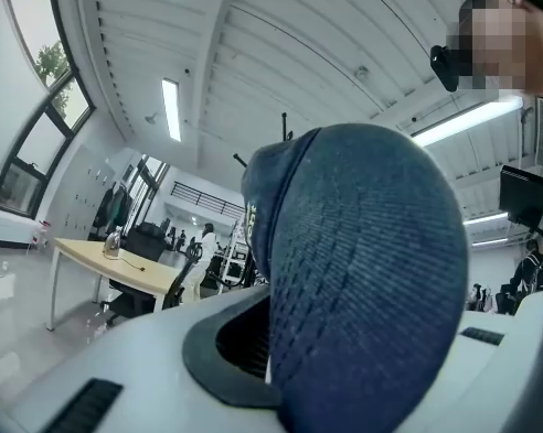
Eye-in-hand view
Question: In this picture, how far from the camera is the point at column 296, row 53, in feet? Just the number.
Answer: 3.7

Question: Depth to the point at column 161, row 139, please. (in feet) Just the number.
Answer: 9.7

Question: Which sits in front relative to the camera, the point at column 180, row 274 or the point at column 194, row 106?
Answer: point at column 180, row 274

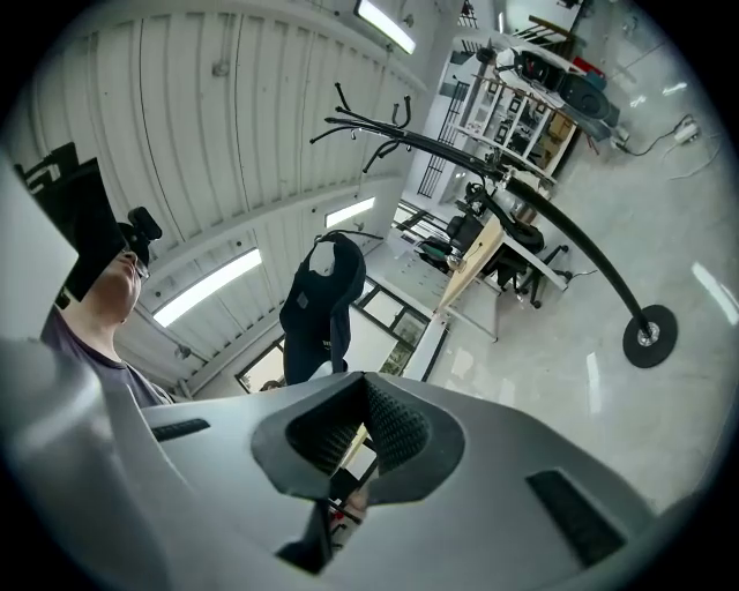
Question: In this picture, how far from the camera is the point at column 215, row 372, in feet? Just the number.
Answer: 6.9

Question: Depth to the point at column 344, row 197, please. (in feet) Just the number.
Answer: 9.0

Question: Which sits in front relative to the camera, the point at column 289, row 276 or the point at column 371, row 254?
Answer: point at column 289, row 276

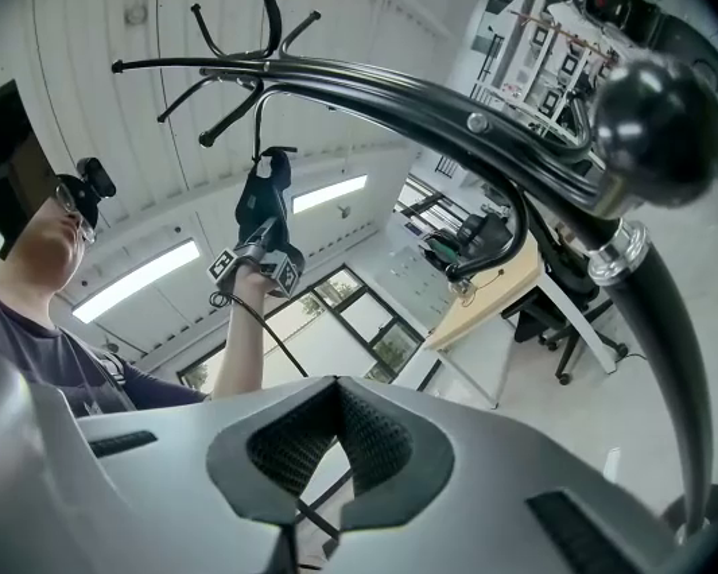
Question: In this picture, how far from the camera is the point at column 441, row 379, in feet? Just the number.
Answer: 8.7

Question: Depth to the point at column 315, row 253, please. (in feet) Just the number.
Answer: 11.9

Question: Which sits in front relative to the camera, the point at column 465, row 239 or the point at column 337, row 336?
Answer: point at column 465, row 239

